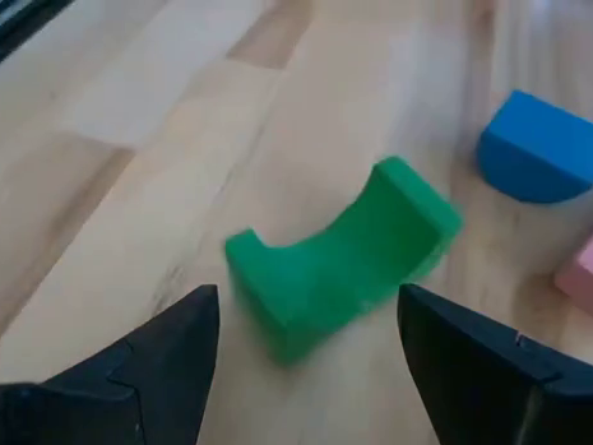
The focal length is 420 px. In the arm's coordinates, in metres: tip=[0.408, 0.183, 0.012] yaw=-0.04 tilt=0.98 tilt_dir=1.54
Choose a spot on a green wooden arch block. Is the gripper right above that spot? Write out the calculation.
Green wooden arch block: pixel (319, 281)
Spot straight below the gripper: (312, 309)
Gap right in the image: about 0.003 m
Gap up in the image: about 0.010 m
Image right, in the arm's axes = (cos(yaw), sin(yaw)) = (cos(-0.04), sin(-0.04)) = (0.999, -0.040)
Image up, in the arm's axes = (-sin(yaw), cos(yaw)) = (0.040, 0.999)
Move = gap right * image right + gap up * image up = 0.003 * (0.999, -0.040) + 0.010 * (0.040, 0.999) = (0.003, 0.010) m
Target = tip + move = (0.408, 0.183) + (0.003, 0.010) = (0.411, 0.193) m
Length of the move = sqrt(0.003^2 + 0.010^2) = 0.010 m
Lined up (within 0.02 m)? 0.010 < 0.02, so yes
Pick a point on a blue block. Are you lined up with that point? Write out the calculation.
Blue block: pixel (542, 151)
Spot straight below the gripper: (312, 309)
Gap right in the image: about 0.081 m
Gap up in the image: about 0.055 m
Image right, in the arm's axes = (cos(yaw), sin(yaw)) = (cos(-0.04), sin(-0.04)) = (0.999, -0.040)
Image up, in the arm's axes = (-sin(yaw), cos(yaw)) = (0.040, 0.999)
Move = gap right * image right + gap up * image up = 0.081 * (0.999, -0.040) + 0.055 * (0.040, 0.999) = (0.083, 0.052) m
Target = tip + move = (0.408, 0.183) + (0.083, 0.052) = (0.491, 0.235) m
Length of the move = sqrt(0.083^2 + 0.052^2) = 0.098 m
Lined up (within 0.02 m)? 0.098 >= 0.02, so no
